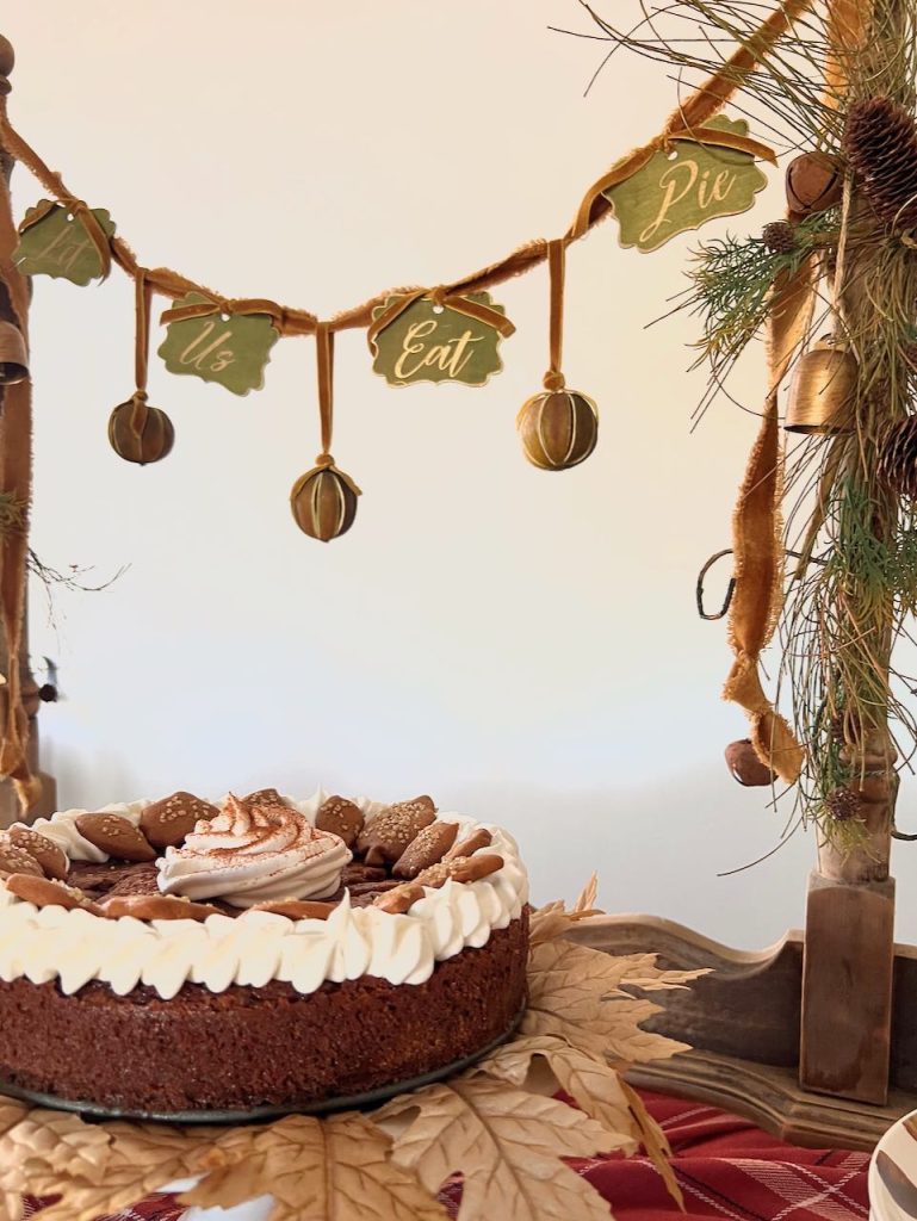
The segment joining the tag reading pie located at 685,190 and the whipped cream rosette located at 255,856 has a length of 36.8 centimeters.
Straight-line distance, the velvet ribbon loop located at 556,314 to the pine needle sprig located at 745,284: 9.9 centimeters.
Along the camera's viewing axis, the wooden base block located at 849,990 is 81.3 centimeters out.
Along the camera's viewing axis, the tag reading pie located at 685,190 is 77.4 centimeters out.
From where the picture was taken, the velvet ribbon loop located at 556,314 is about 82.0 centimeters away.
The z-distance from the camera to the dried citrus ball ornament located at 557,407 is 79.1 centimeters.
